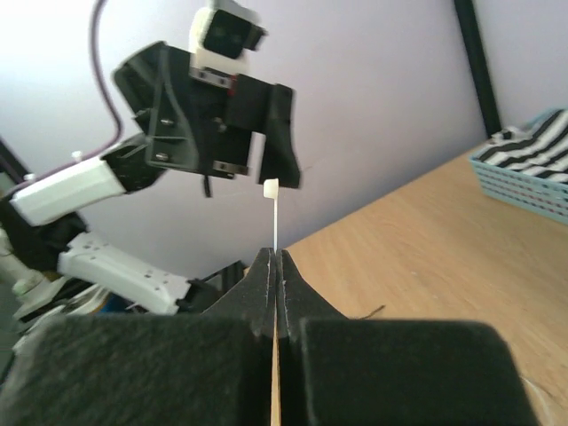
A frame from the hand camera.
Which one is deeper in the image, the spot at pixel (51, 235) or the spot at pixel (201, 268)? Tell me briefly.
the spot at pixel (201, 268)

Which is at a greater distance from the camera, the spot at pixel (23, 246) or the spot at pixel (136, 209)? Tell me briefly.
The spot at pixel (136, 209) is further.

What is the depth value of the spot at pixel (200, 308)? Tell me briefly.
56.2 centimetres or so.

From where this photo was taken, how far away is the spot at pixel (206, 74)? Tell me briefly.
Somewhere near 32.5 centimetres.

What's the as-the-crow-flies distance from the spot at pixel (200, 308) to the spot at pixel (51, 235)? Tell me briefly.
They're about 24.4 centimetres apart.

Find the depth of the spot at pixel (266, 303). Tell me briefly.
The depth is 8.7 centimetres.

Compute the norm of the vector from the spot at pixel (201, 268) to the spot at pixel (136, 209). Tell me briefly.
Looks like 22.2 centimetres.

